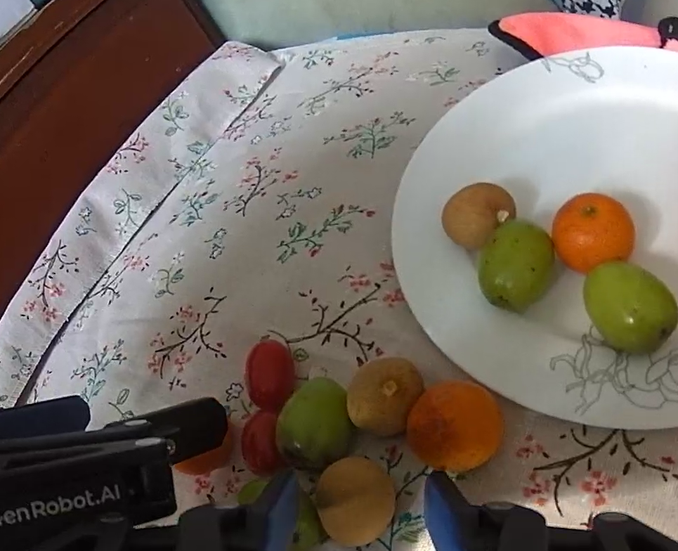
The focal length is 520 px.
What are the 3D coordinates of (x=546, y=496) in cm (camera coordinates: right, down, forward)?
(6.6, 6.9, 14.7)

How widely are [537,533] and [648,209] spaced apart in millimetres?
163

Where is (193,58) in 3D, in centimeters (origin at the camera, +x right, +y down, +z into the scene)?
(-13.7, -21.1, 45.8)

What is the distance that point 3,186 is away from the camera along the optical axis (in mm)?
328

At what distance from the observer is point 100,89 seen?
1.258 ft

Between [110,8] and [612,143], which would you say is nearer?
[612,143]

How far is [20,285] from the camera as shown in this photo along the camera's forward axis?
346mm

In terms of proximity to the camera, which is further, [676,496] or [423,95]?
[423,95]

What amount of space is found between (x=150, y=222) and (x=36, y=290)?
9.9cm

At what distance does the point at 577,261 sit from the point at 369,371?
0.09 meters

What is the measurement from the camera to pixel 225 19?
47.0 centimetres

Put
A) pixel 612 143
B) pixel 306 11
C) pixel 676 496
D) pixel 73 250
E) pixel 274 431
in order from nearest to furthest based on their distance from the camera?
1. pixel 676 496
2. pixel 274 431
3. pixel 612 143
4. pixel 73 250
5. pixel 306 11

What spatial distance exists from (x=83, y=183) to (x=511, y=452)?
37.1cm

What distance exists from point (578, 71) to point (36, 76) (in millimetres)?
368

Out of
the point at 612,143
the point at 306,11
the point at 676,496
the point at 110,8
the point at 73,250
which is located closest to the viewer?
the point at 676,496

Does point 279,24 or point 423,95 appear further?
point 279,24

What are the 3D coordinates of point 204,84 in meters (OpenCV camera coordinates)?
(-0.115, -0.167, 0.420)

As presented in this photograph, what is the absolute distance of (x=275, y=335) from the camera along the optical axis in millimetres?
238

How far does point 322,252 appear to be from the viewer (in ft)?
0.86

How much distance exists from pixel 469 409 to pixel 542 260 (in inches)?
2.44

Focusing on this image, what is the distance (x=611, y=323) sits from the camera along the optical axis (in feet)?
0.50

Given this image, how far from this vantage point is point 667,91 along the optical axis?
0.21 m

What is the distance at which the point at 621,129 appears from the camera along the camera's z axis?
21.6cm
